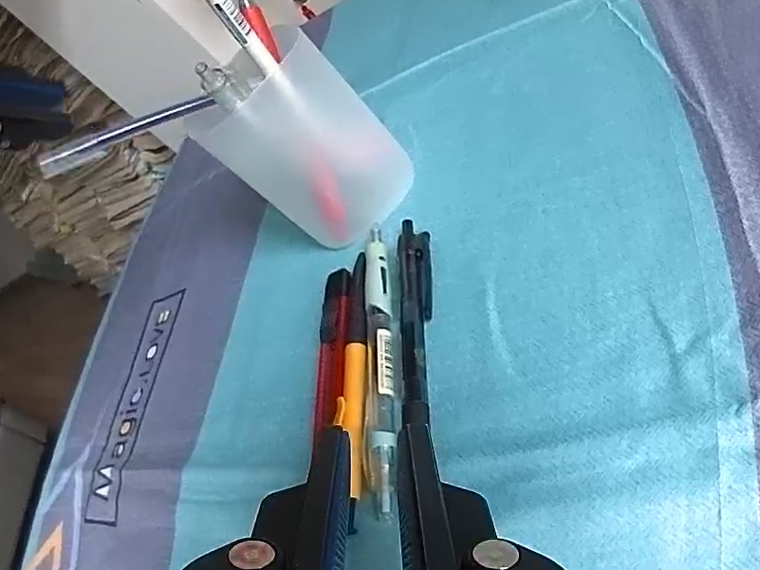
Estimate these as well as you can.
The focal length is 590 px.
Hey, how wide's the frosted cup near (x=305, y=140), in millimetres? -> 66 millimetres.
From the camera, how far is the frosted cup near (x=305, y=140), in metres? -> 0.252 metres.
